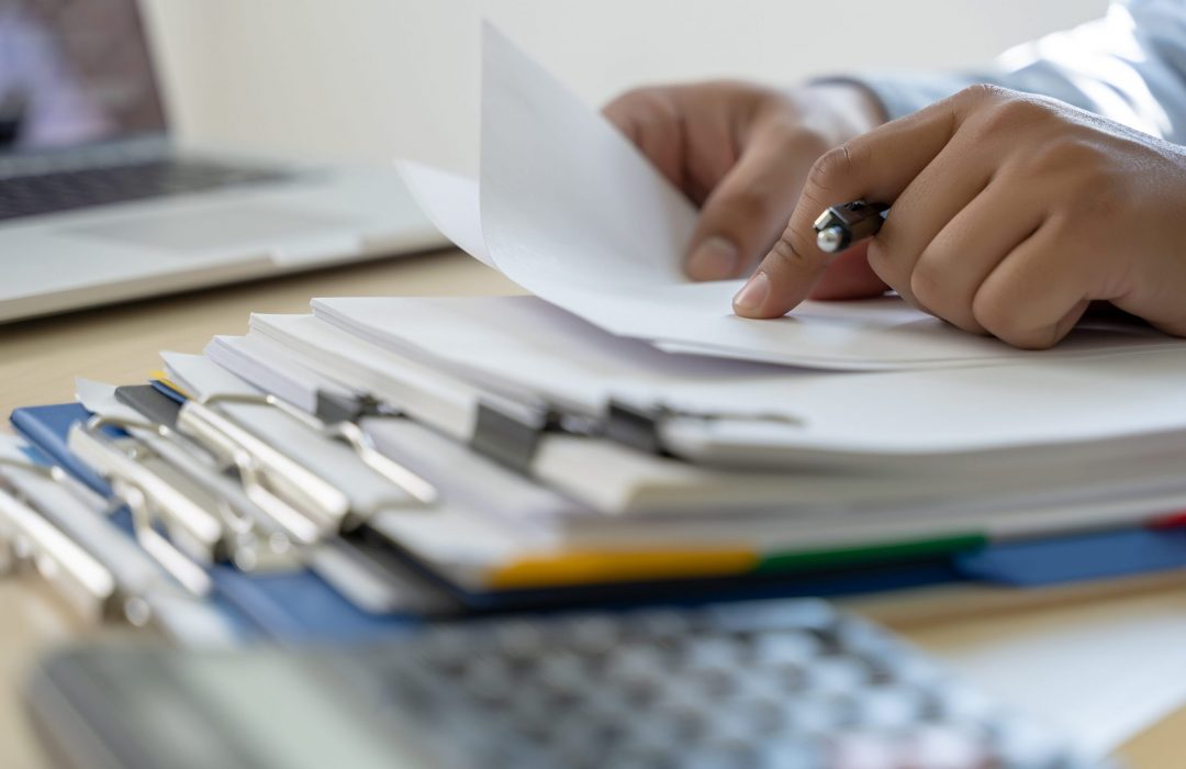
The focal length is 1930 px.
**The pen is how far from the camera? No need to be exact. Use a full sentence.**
Looking through the camera, the pen is about 0.63 metres away.

